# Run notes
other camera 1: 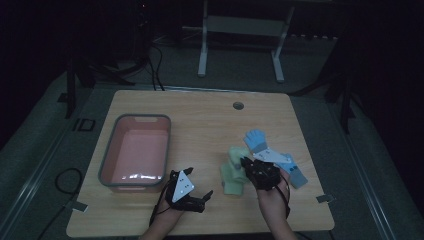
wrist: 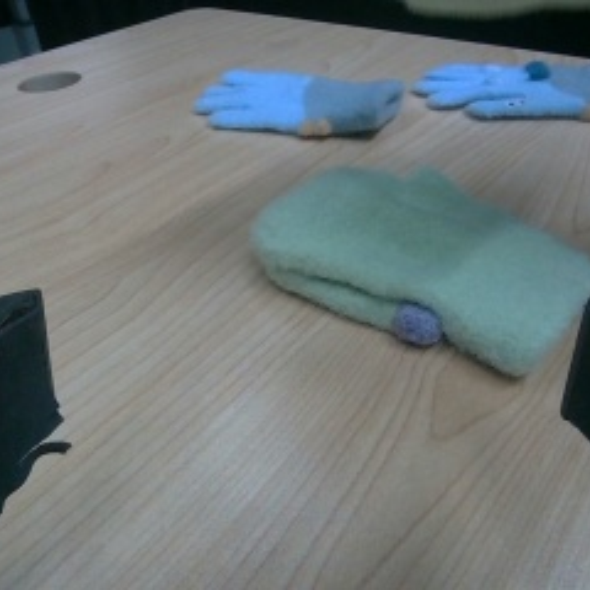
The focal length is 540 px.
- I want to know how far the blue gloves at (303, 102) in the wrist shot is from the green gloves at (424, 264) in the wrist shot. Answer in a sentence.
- It comes to 18.3 cm.
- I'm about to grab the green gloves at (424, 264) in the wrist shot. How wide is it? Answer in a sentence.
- That'd be about 10.7 cm.
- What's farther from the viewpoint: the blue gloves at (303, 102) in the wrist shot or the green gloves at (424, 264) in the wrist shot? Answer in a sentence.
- The farther one is the blue gloves.
